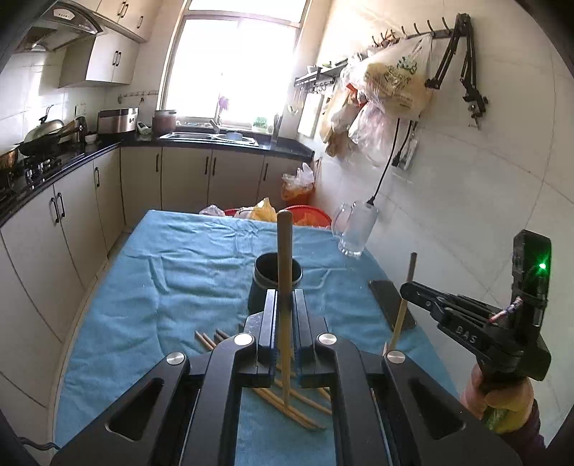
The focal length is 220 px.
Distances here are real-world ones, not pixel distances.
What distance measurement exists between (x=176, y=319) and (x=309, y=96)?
5.919 ft

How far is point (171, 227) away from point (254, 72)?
1.81 metres

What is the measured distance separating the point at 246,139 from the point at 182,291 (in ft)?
4.91

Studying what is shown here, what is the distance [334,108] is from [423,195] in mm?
752

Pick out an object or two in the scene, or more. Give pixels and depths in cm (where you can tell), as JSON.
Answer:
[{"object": "glass mug", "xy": [353, 229]}, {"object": "dark round holder cup", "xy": [267, 272]}, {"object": "light wooden chopstick", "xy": [284, 258], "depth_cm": 10.4}, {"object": "black phone", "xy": [389, 303], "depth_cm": 47.5}, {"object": "wrinkled blue cloth", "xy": [179, 258], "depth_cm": 45.2}]

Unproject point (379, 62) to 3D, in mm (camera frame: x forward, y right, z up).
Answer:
(465, 288, 540)

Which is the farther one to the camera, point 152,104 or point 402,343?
point 152,104

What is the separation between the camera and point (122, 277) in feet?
1.16

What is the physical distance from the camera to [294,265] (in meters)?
0.37

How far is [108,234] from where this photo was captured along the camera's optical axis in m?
1.20

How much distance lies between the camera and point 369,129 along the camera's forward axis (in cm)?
71.7

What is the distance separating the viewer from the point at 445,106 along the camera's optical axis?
0.45 meters

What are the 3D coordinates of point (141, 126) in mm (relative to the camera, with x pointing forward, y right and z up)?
(1440, -1254, 979)

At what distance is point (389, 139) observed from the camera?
0.70 m

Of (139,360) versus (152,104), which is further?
(152,104)

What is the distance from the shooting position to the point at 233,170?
1.45 metres

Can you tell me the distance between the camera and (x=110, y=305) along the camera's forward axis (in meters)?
0.29

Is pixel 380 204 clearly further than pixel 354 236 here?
Yes
